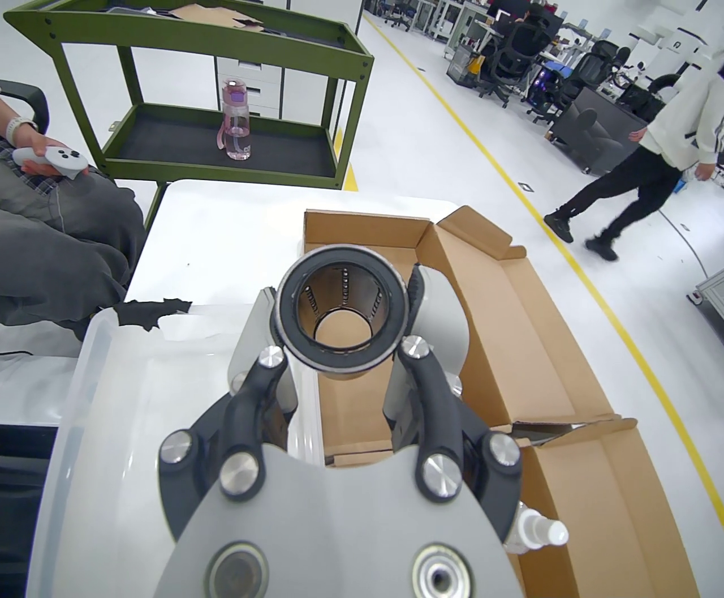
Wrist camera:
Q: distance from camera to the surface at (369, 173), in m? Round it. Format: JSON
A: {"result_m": 1.72}
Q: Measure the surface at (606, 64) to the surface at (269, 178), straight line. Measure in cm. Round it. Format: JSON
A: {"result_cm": 383}
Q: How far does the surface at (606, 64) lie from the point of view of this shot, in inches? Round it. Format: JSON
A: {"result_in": 96}
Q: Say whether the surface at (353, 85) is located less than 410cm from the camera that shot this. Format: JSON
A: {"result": true}
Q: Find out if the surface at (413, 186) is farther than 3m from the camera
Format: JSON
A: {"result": false}
